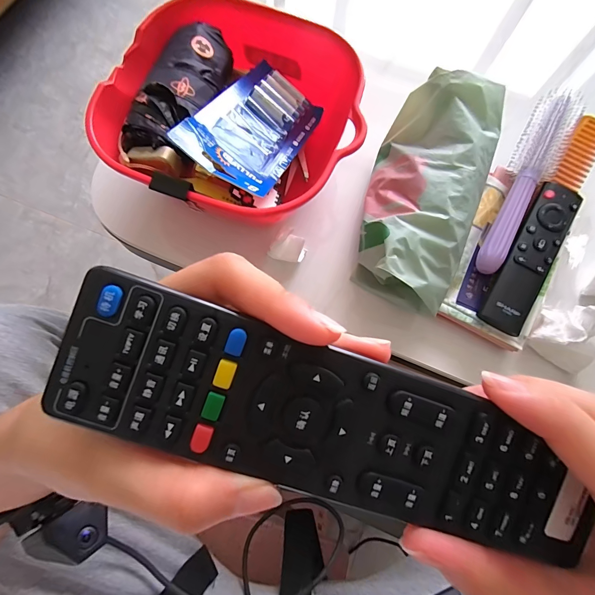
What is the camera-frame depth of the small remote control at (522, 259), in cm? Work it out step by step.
Edge pixels: (563, 185), (493, 328)
Real size across the view ≈ 15.0 cm
Apparent size = √((563 − 493)² + (328 − 185)²) = 159 px
Focal length ≈ 330 px
Depth = focal length × real size / apparent size = 330 × 15.0 / 159 = 31.1 cm
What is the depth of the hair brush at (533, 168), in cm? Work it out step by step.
Edge pixels: (571, 90), (476, 269)
Real size across the view ≈ 19.9 cm
Apparent size = √((571 − 476)² + (269 − 90)²) = 203 px
Depth = focal length × real size / apparent size = 330 × 19.9 / 203 = 32.3 cm
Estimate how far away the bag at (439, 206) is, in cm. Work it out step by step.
Edge pixels: (468, 71), (395, 298)
Real size across the view ≈ 22.7 cm
Apparent size = √((468 − 395)² + (298 − 71)²) = 238 px
Depth = focal length × real size / apparent size = 330 × 22.7 / 238 = 31.5 cm
